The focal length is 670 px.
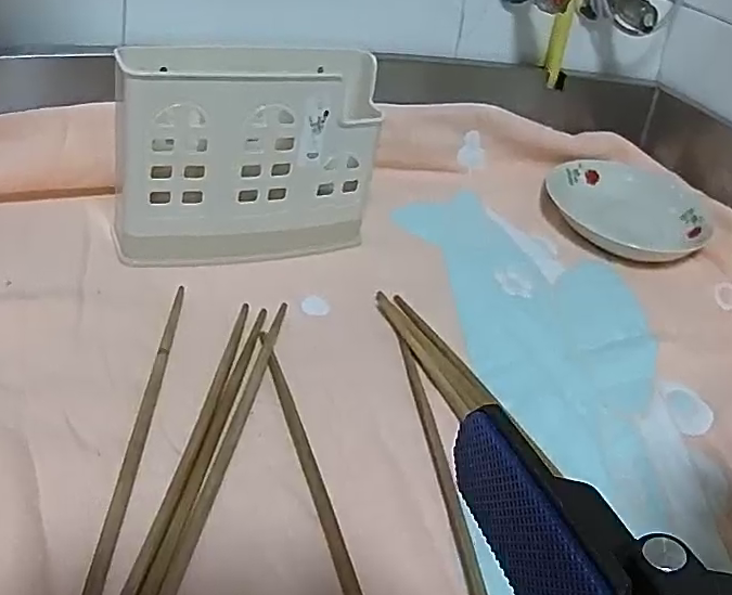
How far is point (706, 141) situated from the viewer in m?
0.72

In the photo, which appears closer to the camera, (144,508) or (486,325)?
(144,508)

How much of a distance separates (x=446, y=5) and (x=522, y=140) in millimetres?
162

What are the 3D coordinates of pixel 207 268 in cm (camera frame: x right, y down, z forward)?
(-11.3, -2.1, 46.9)

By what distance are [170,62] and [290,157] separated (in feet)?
0.35

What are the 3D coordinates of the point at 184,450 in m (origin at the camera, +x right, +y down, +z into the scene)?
(-0.089, 0.080, 0.327)

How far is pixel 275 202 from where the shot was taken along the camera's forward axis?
471 mm

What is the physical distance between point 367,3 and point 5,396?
463 mm

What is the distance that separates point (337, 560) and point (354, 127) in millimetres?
298

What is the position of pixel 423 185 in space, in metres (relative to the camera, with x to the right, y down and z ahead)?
(0.058, -0.107, 0.647)

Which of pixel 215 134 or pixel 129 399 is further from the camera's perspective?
pixel 215 134

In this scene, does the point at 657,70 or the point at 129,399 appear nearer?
the point at 129,399

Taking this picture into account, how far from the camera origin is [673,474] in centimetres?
38.4

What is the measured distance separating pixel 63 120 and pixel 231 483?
0.34m

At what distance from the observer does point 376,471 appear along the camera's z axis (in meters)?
0.35

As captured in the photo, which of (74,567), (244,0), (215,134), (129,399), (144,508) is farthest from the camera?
(244,0)

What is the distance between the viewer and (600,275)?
573 mm

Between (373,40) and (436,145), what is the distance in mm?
121

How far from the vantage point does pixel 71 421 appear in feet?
1.06

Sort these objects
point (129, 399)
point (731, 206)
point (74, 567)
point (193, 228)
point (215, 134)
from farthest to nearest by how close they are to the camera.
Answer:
point (731, 206) > point (193, 228) > point (215, 134) > point (129, 399) > point (74, 567)

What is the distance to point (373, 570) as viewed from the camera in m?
0.29

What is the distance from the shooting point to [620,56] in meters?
0.74

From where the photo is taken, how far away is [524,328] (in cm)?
48.4
